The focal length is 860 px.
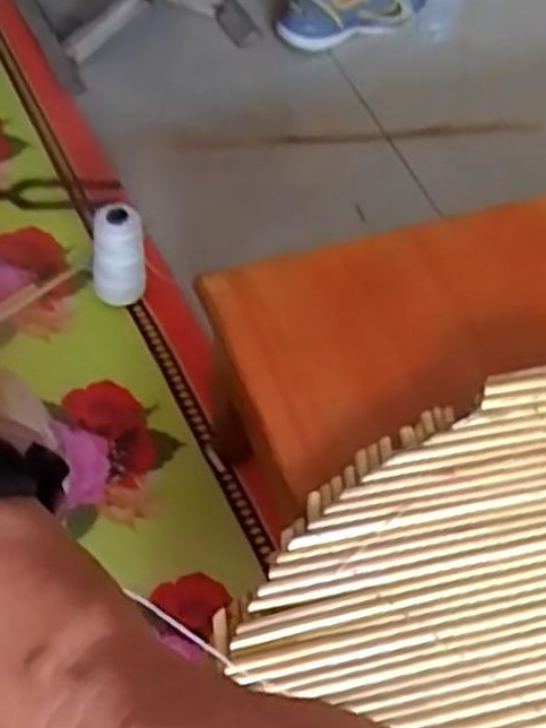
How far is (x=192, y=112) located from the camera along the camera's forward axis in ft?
3.625

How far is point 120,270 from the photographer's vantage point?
0.837 metres

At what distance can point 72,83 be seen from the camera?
1026mm

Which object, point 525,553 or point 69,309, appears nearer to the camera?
point 525,553

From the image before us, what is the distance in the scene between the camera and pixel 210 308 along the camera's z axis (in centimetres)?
64.3

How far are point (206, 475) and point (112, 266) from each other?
0.733 ft

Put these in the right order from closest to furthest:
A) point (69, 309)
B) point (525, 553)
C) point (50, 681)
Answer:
point (50, 681) < point (525, 553) < point (69, 309)

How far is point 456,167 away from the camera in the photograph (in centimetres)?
114.6

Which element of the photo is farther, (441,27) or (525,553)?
(441,27)

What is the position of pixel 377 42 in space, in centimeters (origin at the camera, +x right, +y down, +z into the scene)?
(13.3, -41.7, 118.2)

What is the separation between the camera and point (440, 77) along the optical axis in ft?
4.068

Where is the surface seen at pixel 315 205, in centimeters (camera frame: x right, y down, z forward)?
(5.4, -20.7, 117.0)

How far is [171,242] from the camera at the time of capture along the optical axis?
1185 millimetres

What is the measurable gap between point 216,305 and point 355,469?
0.171m

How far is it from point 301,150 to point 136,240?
346mm

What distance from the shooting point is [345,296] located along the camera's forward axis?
0.648 m

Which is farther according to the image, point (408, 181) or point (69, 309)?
point (408, 181)

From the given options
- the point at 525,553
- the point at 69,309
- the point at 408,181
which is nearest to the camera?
the point at 525,553

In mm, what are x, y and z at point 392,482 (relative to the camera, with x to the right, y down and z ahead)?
(75, 76, 546)

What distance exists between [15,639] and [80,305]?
2.310ft

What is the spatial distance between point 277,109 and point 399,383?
1.877 ft

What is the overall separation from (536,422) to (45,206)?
603 mm

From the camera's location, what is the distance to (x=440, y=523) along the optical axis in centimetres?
53.6
